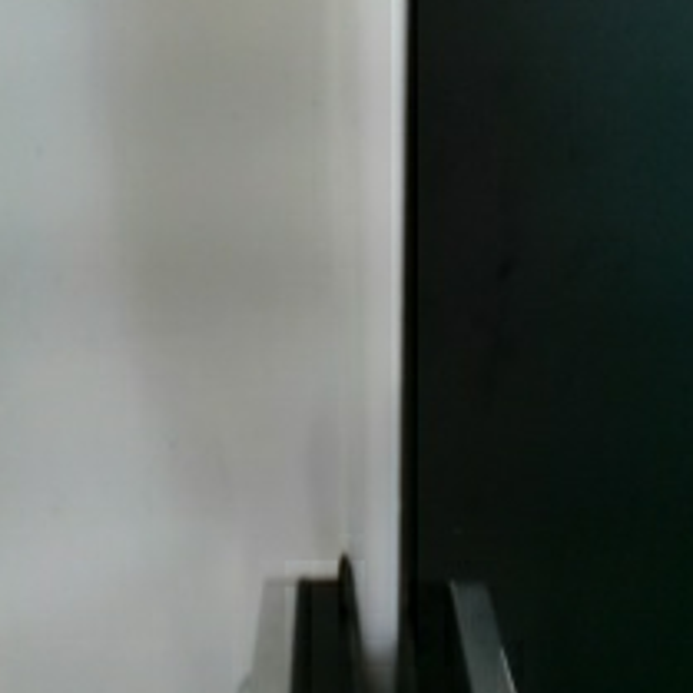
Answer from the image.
Operator: Depth to the point at (1,578), please.
[a] 11.1 inches [b] 6.1 inches
Robot: [b] 6.1 inches
Operator: Can you tell how far the point at (286,552) is from the camera?
[a] 3.7 inches [b] 10.8 inches [c] 6.3 inches
Robot: [c] 6.3 inches
Operator: How far do you reckon the point at (14,548) is from the point at (678,499)?
[a] 10.5 inches [b] 18.1 inches [c] 6.1 inches
Robot: [a] 10.5 inches
Operator: Please tell me the depth of the point at (144,615) as seen from the camera.
[a] 1.8 inches [b] 6.3 inches [c] 3.4 inches [d] 1.0 inches
Robot: [b] 6.3 inches
Operator: Between the point at (1,578) and the point at (187,562), what's the distance?
[a] 6.0 inches [b] 3.6 inches [c] 2.1 inches
Robot: [c] 2.1 inches
Operator: the point at (187,562) further from lens than the point at (678,499)
[a] Yes [b] No
Robot: [b] No
Operator: Compute the norm of the vector from the point at (286,552) to the point at (578,319).
[a] 9.4 inches [b] 5.0 inches
Robot: [b] 5.0 inches
